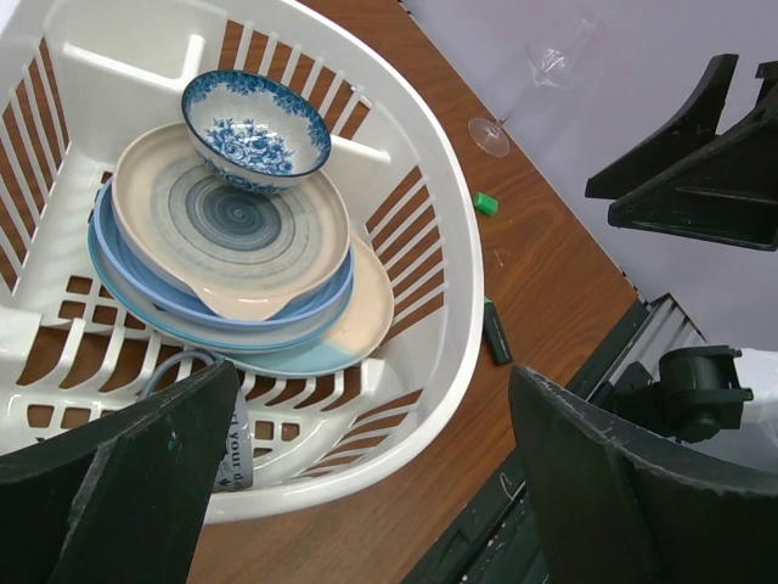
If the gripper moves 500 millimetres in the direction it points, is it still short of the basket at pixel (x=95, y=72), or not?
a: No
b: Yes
a
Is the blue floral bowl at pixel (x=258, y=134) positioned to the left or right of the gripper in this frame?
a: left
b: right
a
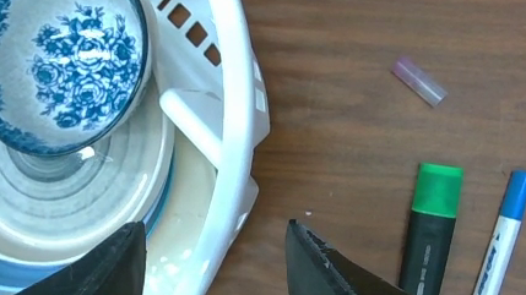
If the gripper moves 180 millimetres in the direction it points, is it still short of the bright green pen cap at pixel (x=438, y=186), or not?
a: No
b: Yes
a
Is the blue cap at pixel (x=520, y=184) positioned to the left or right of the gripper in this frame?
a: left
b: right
b
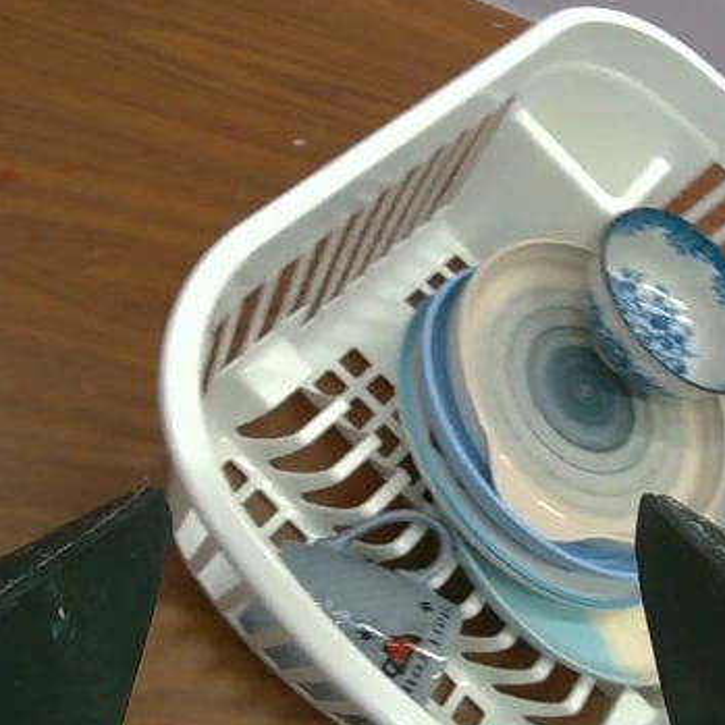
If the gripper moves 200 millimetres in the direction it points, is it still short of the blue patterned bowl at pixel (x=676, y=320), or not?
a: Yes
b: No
a
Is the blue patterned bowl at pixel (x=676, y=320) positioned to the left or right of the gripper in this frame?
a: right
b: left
a
